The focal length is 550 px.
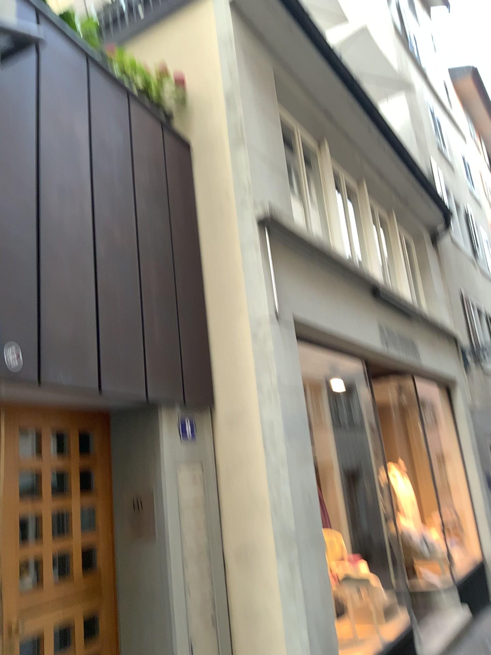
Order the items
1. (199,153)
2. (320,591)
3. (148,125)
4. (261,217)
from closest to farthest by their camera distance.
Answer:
(320,591)
(148,125)
(261,217)
(199,153)

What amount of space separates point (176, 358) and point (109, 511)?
1080 millimetres

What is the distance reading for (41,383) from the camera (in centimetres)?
268

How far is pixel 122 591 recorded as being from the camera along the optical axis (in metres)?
3.37

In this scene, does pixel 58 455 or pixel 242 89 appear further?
pixel 242 89

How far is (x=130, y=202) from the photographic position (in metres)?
3.67

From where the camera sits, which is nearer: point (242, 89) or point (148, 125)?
point (148, 125)

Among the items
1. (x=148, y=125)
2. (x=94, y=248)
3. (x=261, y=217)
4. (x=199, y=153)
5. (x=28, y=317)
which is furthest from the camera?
(x=199, y=153)

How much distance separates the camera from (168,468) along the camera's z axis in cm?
352

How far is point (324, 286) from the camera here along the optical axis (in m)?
4.91

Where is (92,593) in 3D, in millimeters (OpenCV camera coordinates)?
(-924, 1602, 3279)

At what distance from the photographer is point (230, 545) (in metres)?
3.86

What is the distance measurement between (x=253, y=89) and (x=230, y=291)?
199cm

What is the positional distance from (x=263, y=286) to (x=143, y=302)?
1.04 meters

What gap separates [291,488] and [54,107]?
285 cm

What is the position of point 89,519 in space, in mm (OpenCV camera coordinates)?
(-976, 1204, 3408)

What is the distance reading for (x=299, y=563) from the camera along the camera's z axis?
11.8 feet

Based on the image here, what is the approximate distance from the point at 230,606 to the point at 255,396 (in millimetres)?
1428

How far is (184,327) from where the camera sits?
13.0 feet

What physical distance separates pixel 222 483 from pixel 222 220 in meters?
2.05

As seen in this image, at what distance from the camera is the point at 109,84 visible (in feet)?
12.4

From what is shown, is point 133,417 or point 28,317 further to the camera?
point 133,417

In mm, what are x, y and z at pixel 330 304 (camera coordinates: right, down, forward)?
(747, -190, 4910)
